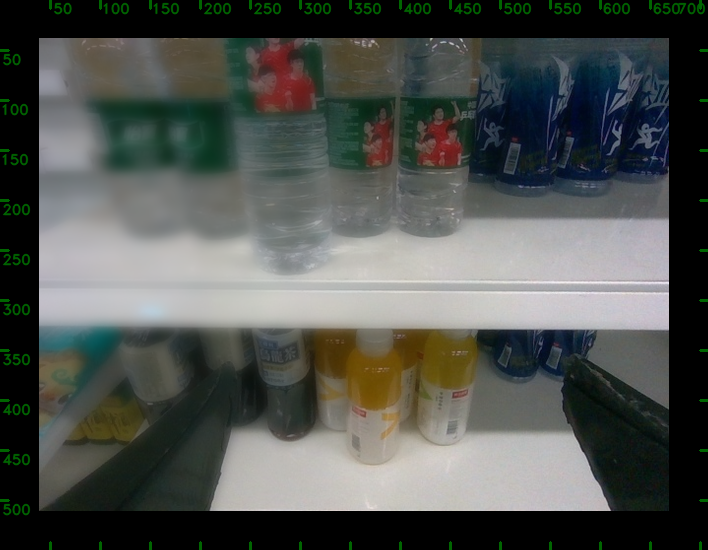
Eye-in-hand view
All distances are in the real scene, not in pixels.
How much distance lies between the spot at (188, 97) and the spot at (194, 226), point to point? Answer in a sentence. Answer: It comes to 11.0 cm.
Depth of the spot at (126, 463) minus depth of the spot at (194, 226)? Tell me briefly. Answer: Something like -28.8 cm.
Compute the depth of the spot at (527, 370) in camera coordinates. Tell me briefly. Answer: 59.8 cm, roughly.
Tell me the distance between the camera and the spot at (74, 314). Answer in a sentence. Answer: I'd say 28.6 cm.
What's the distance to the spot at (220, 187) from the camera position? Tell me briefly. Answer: 32.9 cm, roughly.
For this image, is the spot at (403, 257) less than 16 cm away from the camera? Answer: no
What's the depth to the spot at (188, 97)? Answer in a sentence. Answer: It's 29.1 cm away.
